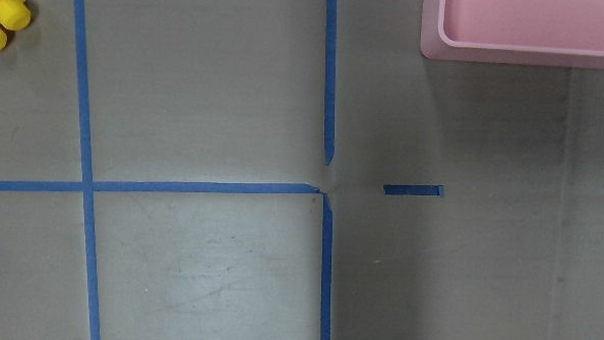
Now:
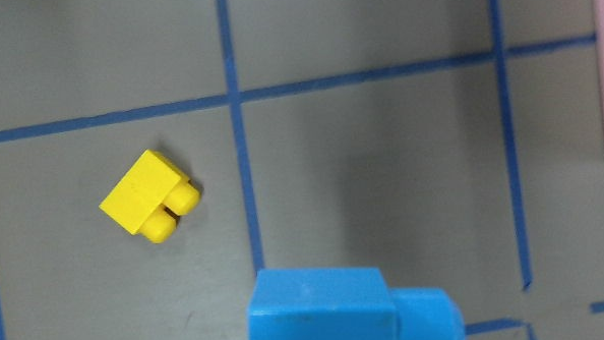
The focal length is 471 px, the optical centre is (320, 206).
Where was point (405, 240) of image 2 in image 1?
[221, 95]
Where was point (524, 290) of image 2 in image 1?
[324, 161]
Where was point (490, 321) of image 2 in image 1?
[289, 184]
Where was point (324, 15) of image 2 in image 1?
out of view
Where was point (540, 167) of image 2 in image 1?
[357, 48]
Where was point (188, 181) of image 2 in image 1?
[24, 1]
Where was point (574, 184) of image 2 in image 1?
[386, 70]
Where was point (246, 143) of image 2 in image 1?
out of view
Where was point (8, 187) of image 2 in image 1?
out of view
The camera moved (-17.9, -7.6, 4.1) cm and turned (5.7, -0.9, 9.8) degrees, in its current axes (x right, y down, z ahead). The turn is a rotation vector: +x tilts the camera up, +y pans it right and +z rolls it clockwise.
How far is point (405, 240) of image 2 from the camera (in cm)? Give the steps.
In image 1: (221, 95)
Lens distortion: small
Without the rotation = (221, 95) rotated by (-5.7, 0.9, -9.8) degrees = (217, 161)
Parallax in x = 217 - 405 = -188 px
Pixels from centre = 217 - 320 = -103 px
Depth = (focal length * move right - pixels from centre * move ahead) / parallax = (471 * (-17.9) - (-103) * 4.1) / (-188) = (-8430.9 - (-422.3)) / (-188) = -8008.6 / (-188) = 42.6 cm
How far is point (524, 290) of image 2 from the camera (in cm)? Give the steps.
In image 1: (324, 161)
Lens distortion: small
Without the rotation = (324, 161) rotated by (-5.7, 0.9, -9.8) degrees = (328, 207)
Parallax in x = 328 - 524 = -196 px
Pixels from centre = 328 - 320 = 8 px
Depth = (focal length * move right - pixels from centre * move ahead) / parallax = (471 * (-17.9) - 8 * 4.1) / (-196) = (-8430.9 - 32.8) / (-196) = -8463.7 / (-196) = 43.2 cm
